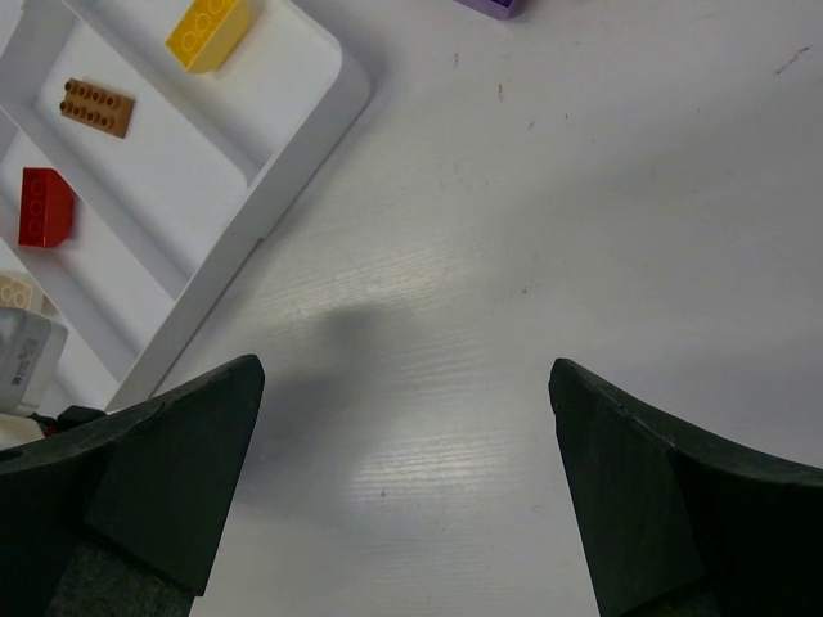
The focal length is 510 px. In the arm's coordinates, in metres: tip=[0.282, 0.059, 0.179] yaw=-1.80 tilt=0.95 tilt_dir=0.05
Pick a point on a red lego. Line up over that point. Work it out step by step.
Red lego: pixel (46, 205)
Going straight down, the gripper lands at: (513, 341)
Error right in the picture: about -0.359 m
Error up in the picture: about 0.102 m
Picture right, in the arm's axes = (cos(yaw), sin(yaw)) = (cos(-1.80), sin(-1.80)) = (-0.227, -0.974)
Picture up, in the arm's axes = (-sin(yaw), cos(yaw)) = (0.974, -0.227)
Move = error right * picture right + error up * picture up = -0.359 * (-0.227, -0.974) + 0.102 * (0.974, -0.227) = (0.181, 0.327) m
New position = tip + move = (0.282, 0.059) + (0.181, 0.327) = (0.463, 0.386) m
Distance to move = sqrt(0.181^2 + 0.327^2) = 0.374 m
Lined up already (within 0.02 m)? 0.374 >= 0.02, so no
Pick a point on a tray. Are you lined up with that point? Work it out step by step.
Tray: pixel (178, 198)
Going straight down, the gripper lands at: (513, 341)
Error right in the picture: about -0.249 m
Error up in the picture: about 0.103 m
Picture right, in the arm's axes = (cos(yaw), sin(yaw)) = (cos(-1.80), sin(-1.80)) = (-0.227, -0.974)
Picture up, in the arm's axes = (-sin(yaw), cos(yaw)) = (0.974, -0.227)
Move = error right * picture right + error up * picture up = -0.249 * (-0.227, -0.974) + 0.103 * (0.974, -0.227) = (0.157, 0.219) m
New position = tip + move = (0.282, 0.059) + (0.157, 0.219) = (0.439, 0.278) m
Distance to move = sqrt(0.157^2 + 0.219^2) = 0.269 m
Lined up (within 0.02 m)? 0.269 >= 0.02, so no
